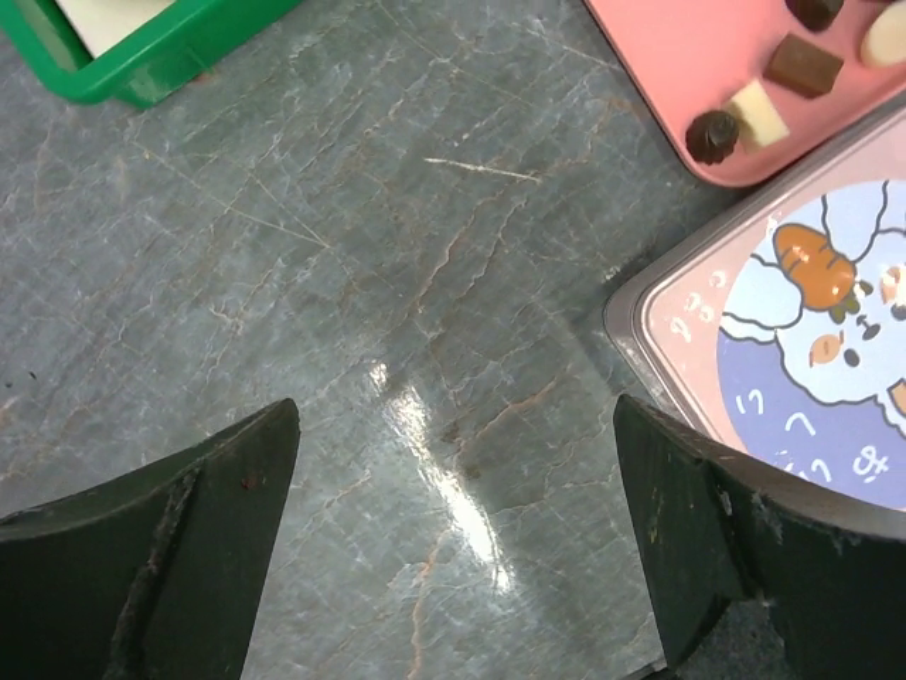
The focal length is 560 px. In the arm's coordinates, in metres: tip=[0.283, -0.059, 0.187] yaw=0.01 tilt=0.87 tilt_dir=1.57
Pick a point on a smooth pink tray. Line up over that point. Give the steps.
Smooth pink tray: pixel (690, 53)
Going straight down, the gripper lands at: (458, 371)
Offset right in the picture ≈ 0.135 m
Offset up in the picture ≈ 0.183 m
Picture right, in the arm's axes = (cos(yaw), sin(yaw)) = (cos(0.01), sin(0.01)) = (1.000, 0.010)
Picture up, in the arm's axes = (-sin(yaw), cos(yaw)) = (-0.010, 1.000)
Move = offset right × picture right + offset up × picture up = 0.135 × (1.000, 0.010) + 0.183 × (-0.010, 1.000) = (0.133, 0.184) m
Target = tip + move = (0.283, -0.059) + (0.133, 0.184) = (0.416, 0.125) m
Distance to move = √(0.133² + 0.184²) = 0.227 m
Lined up to begin with (within 0.02 m)? 0.227 ≥ 0.02, so no
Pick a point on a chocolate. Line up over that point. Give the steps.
Chocolate: pixel (800, 67)
Going straight down, the gripper lands at: (458, 371)
Offset right in the picture ≈ 0.191 m
Offset up in the picture ≈ 0.168 m
Picture right, in the arm's axes = (cos(yaw), sin(yaw)) = (cos(0.01), sin(0.01)) = (1.000, 0.010)
Picture up, in the arm's axes = (-sin(yaw), cos(yaw)) = (-0.010, 1.000)
Move = offset right × picture right + offset up × picture up = 0.191 × (1.000, 0.010) + 0.168 × (-0.010, 1.000) = (0.189, 0.170) m
Target = tip + move = (0.283, -0.059) + (0.189, 0.170) = (0.472, 0.111) m
Distance to move = √(0.189² + 0.170²) = 0.254 m
Lined up to begin with (within 0.02 m)? 0.254 ≥ 0.02, so no
